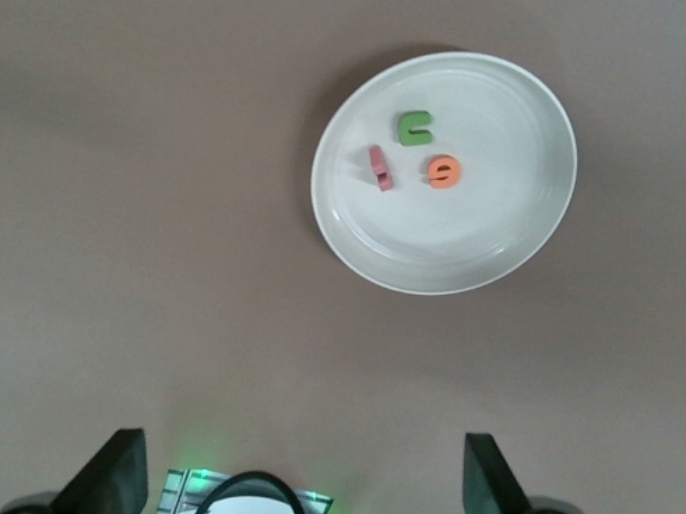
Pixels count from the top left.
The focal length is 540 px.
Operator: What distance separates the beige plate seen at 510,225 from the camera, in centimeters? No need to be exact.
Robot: 44
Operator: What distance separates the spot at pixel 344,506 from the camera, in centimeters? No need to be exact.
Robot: 66
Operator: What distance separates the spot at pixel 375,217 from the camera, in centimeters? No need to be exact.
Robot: 44
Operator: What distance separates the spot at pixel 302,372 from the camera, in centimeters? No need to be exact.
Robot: 54
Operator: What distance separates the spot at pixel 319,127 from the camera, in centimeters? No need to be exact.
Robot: 40
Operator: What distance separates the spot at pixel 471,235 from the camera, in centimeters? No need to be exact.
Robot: 45
